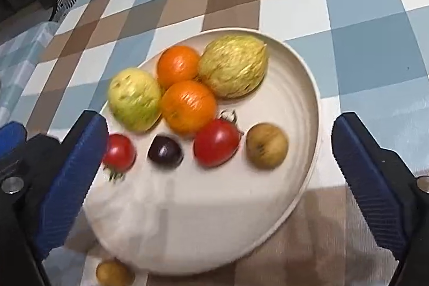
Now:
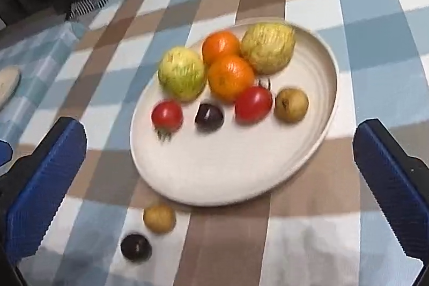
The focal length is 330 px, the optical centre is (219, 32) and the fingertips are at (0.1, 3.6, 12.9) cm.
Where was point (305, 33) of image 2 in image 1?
[280, 46]
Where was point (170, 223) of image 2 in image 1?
[127, 280]
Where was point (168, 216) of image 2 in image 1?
[124, 273]
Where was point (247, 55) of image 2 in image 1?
[207, 79]
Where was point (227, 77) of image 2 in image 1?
[181, 109]
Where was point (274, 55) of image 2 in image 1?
[239, 79]
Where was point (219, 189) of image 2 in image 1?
[179, 251]
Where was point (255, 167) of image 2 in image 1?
[223, 225]
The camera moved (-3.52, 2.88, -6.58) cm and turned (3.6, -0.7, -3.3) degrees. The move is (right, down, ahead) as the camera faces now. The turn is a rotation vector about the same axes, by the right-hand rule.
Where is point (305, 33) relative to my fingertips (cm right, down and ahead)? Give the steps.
In image 1: (280, 46)
Lens distortion: small
Without the rotation = (280, 46) rotated by (-3.6, 0.7, 3.3) degrees = (283, 71)
Shift in y = 71 − 33 = 38 px
Pixels from centre = 71 − 32 = 39 px
Depth = (focal length × move down − pixels from centre × move ahead) / shift = (330 × 2.88 − 39 × (-6.58)) / 38 = (950.4 − (-256.62)) / 38 = 1207.02 / 38 = 31.8 cm
Right of the camera ≈ 8.5 cm
Down from the camera ≈ 0.1 cm
Offset = (right, down, depth) − fingertips = (8.5, 0.1, 31.8) − (0.1, 3.6, 12.9) = (8.4, -3.5, 18.9) cm
Between the fingers? no
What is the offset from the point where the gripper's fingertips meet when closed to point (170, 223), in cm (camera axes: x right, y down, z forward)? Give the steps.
In image 1: (127, 280)
Lens distortion: too large to triangulate
Depth ≈ 23.2 cm
Right of the camera ≈ -4.0 cm
Down from the camera ≈ 15.5 cm
Offset = (right, down, depth) − fingertips = (-4.0, 15.5, 23.2) − (0.1, 3.6, 12.9) = (-4.1, 11.9, 10.3) cm
Between the fingers? no
